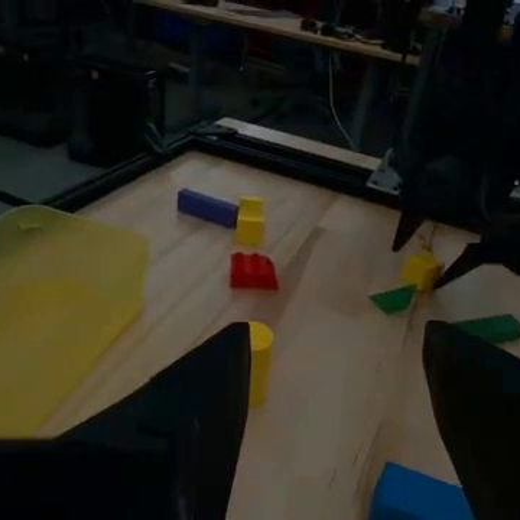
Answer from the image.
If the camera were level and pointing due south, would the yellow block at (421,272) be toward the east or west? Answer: west
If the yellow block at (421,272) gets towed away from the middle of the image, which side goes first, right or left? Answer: right
